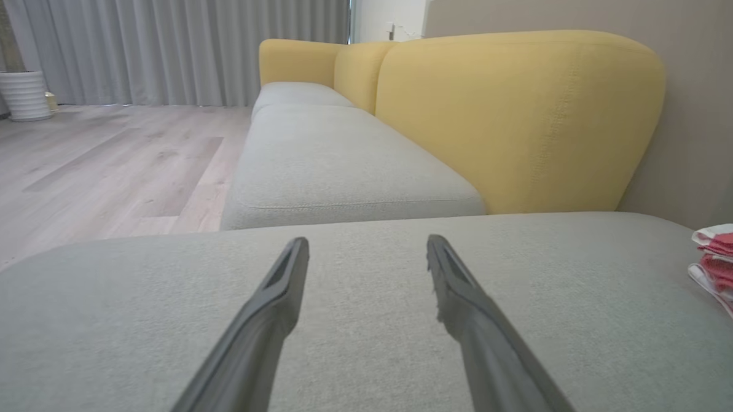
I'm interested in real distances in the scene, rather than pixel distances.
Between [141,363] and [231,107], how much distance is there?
3575 mm

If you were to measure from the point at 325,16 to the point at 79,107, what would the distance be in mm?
2667

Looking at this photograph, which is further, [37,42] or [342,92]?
[37,42]

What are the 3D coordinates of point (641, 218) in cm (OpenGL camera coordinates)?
(52.1, -2.3, -55.1)

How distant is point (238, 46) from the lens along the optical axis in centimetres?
320.0

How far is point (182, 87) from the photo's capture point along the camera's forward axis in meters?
3.209

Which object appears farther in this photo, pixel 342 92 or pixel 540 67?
pixel 342 92

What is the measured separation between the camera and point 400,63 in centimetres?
126.5

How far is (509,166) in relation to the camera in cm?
67.3

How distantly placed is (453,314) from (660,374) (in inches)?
11.02

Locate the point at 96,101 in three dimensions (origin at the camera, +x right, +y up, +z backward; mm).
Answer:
(-2817, 1100, -3048)

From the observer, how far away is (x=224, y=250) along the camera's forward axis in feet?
1.151

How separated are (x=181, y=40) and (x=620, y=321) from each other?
3909mm

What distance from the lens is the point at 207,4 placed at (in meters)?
2.975

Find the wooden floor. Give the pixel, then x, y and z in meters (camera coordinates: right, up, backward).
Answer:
(95, 163), at (-1.458, 0.230, -1.570)

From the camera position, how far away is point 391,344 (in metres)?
0.235

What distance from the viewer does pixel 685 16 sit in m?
0.589

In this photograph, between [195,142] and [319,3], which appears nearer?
[195,142]
